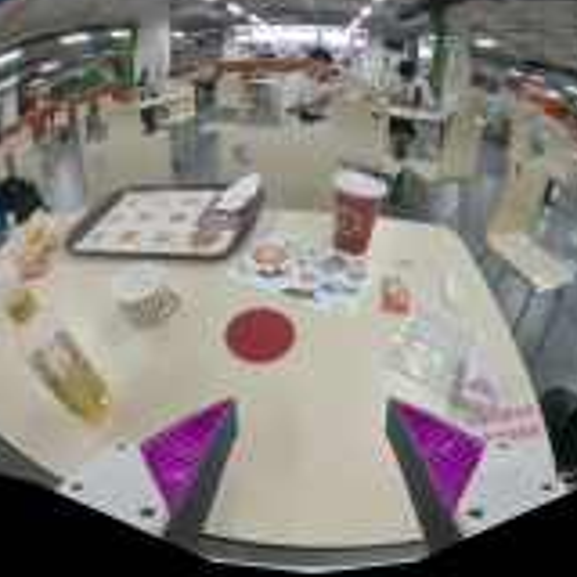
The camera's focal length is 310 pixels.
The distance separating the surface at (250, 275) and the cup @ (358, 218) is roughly 8 inches.
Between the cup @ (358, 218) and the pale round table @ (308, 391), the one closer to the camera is the pale round table.
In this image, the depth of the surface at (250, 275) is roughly 19 inches.
